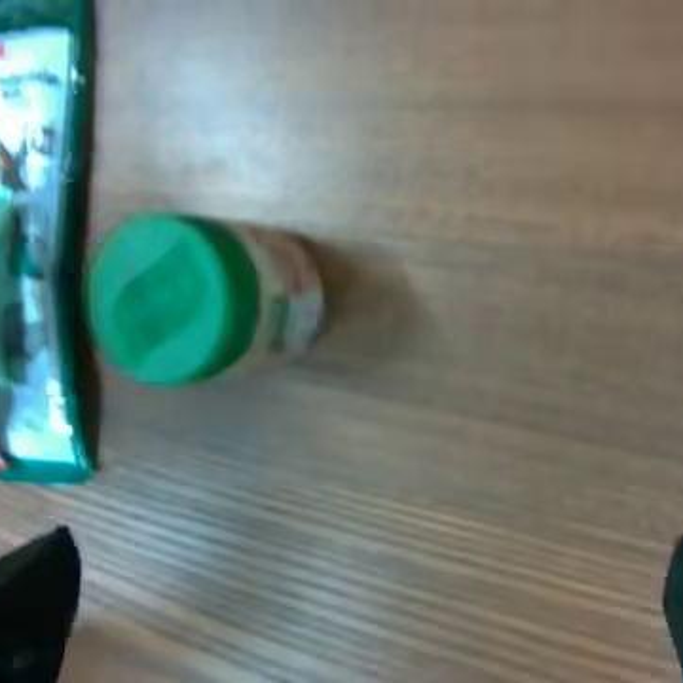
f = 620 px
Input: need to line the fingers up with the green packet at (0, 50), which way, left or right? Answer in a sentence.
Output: Relative to my fingers, the green packet at (0, 50) is on my left.
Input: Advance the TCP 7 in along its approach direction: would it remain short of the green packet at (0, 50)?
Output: yes
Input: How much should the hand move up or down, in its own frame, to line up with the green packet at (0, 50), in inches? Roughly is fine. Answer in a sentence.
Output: The TCP, moving up or down in the tool frame to center on the green packet at (0, 50), needs to go 3 in up.
